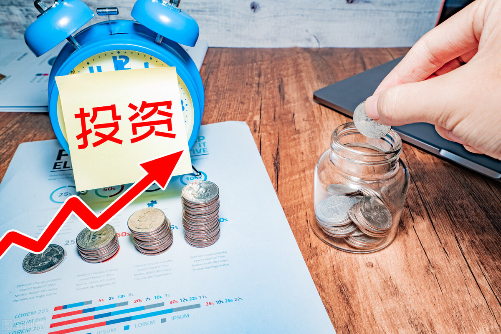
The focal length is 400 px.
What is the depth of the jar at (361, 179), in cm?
26.5
